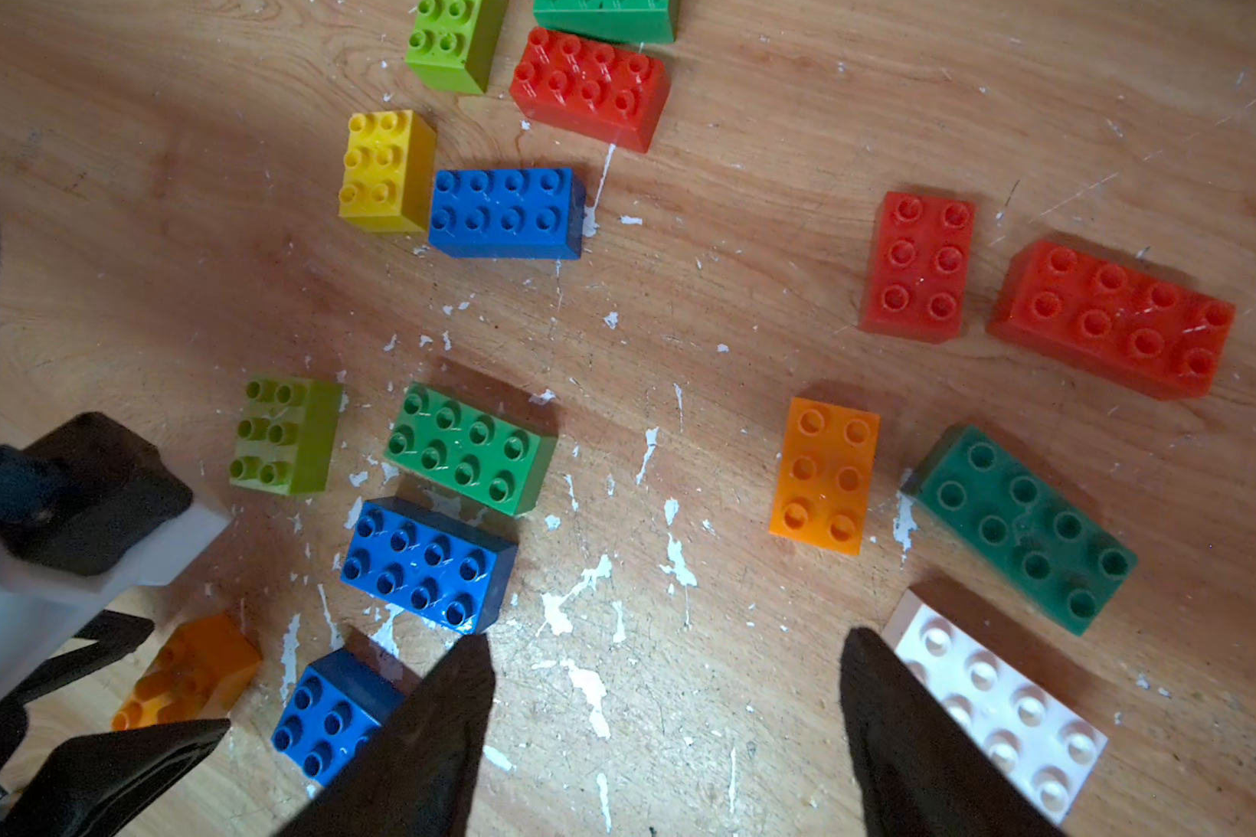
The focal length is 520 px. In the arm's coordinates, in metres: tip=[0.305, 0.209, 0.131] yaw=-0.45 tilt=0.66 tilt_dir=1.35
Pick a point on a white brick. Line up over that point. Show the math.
White brick: at (999, 702)
Where the gripper would land: (724, 557)
Gap right in the picture: about 0.090 m
Gap up in the picture: about -0.037 m
Picture right, in the arm's axes = (cos(yaw), sin(yaw)) = (cos(-0.45), sin(-0.45)) = (0.900, -0.435)
Picture up, in the arm's axes = (-sin(yaw), cos(yaw)) = (0.435, 0.900)
Move = gap right * picture right + gap up * picture up = 0.090 * (0.900, -0.435) + (-0.037) * (0.435, 0.900) = (0.065, -0.072) m
Goal = tip + move = (0.305, 0.209) + (0.065, -0.072) = (0.370, 0.137) m
Distance to move = sqrt(0.065^2 + (-0.072)^2) = 0.097 m
Lined up to begin with (within 0.02 m)? 0.097 >= 0.02, so no
